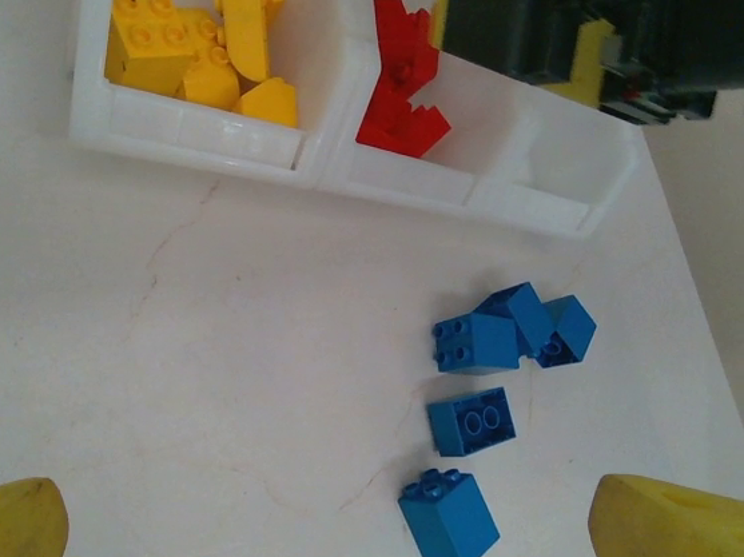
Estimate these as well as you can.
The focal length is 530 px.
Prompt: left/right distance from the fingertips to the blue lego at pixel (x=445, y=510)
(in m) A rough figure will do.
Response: right 0.06 meters

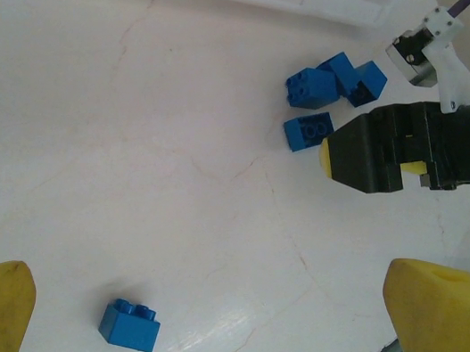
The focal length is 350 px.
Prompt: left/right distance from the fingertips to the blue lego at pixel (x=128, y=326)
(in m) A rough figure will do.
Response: left 0.05 meters

